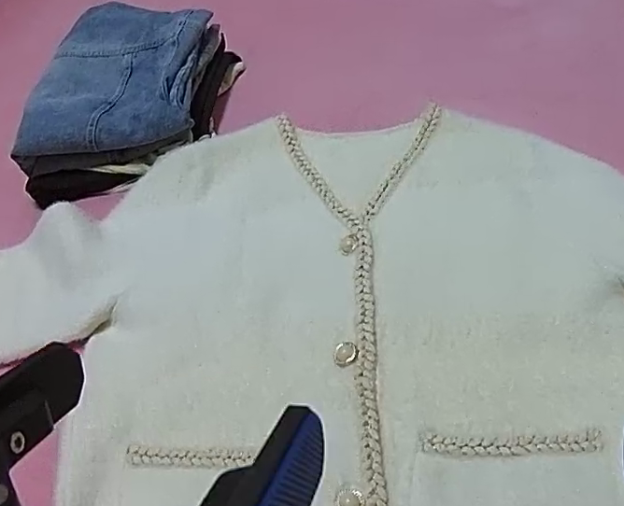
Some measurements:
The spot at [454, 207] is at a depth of 56.1 cm.
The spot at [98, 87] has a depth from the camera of 73.2 cm.
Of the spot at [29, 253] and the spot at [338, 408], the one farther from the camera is the spot at [29, 253].
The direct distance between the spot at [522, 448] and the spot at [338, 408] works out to 14.9 cm.
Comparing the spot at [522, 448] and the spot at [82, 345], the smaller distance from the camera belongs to the spot at [522, 448].
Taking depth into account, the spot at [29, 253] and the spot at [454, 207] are 50.4 cm apart.
